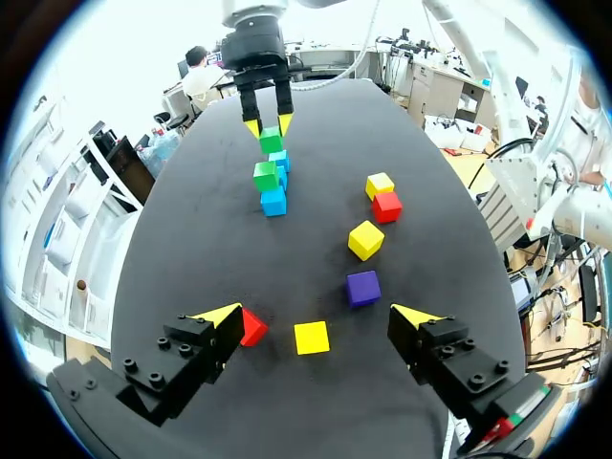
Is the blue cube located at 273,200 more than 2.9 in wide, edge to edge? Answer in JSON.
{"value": false}

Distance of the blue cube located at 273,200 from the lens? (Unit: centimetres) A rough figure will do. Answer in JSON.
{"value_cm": 26}

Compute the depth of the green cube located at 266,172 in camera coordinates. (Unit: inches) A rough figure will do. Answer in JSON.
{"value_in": 10}

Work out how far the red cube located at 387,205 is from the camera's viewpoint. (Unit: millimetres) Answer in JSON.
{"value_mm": 247}

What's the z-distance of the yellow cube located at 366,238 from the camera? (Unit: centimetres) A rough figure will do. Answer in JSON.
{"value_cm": 22}

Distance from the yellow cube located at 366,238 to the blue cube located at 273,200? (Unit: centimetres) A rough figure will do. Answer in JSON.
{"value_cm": 13}

